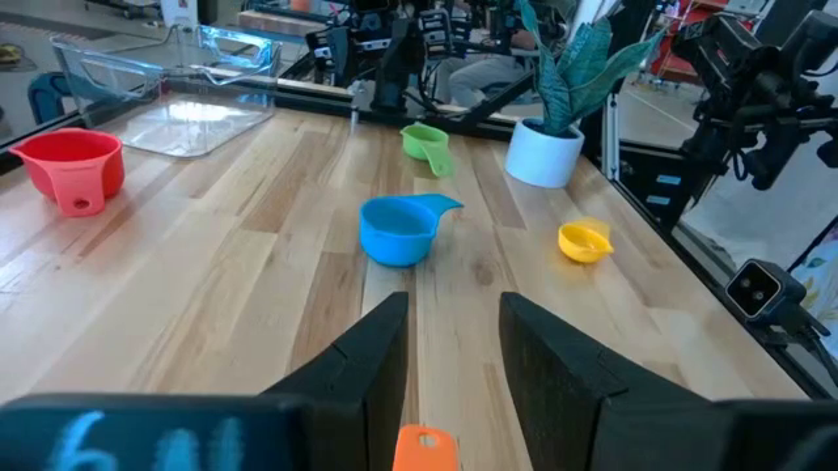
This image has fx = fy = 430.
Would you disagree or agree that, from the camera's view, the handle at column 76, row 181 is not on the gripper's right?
agree

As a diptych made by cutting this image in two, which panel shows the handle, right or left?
left

